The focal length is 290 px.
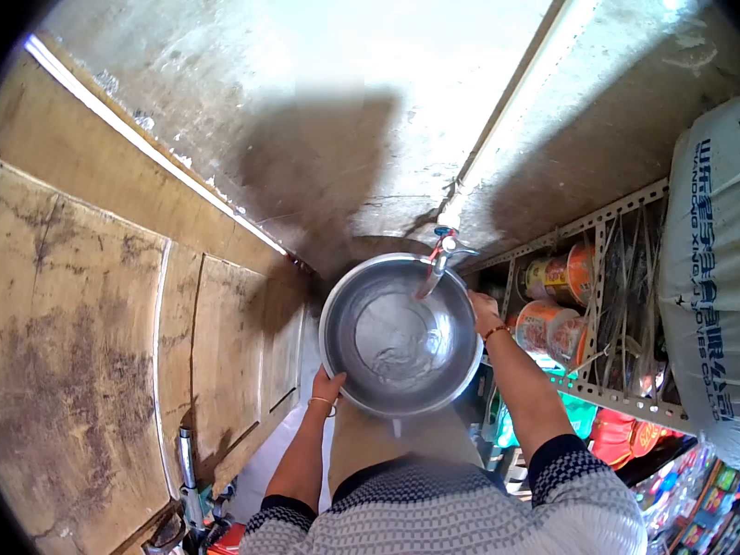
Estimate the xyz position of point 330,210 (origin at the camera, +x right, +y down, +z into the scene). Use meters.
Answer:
(-0.086, -0.145, 0.604)

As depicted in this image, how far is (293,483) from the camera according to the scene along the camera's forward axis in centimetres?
32.3

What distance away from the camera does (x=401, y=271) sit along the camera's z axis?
2.431 ft

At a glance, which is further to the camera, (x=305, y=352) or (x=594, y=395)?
(x=305, y=352)

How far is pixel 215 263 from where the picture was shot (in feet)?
1.578

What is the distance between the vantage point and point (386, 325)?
72.3 cm

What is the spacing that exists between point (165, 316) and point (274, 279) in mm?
465

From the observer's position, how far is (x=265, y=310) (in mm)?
765

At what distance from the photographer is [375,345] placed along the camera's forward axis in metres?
0.709

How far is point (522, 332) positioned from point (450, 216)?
28.6 cm

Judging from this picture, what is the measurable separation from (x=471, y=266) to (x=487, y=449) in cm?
60.0

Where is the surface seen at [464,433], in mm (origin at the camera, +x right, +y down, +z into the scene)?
(201, 339, 528)

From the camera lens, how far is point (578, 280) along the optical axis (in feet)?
1.417

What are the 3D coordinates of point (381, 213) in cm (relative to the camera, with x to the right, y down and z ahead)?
(2.5, -14.2, 62.5)

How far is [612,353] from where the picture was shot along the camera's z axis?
0.831 ft

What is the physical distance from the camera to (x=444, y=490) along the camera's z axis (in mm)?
237

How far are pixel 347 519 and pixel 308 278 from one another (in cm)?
96.6

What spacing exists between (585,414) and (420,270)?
2.404 ft

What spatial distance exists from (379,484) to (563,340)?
0.373 meters
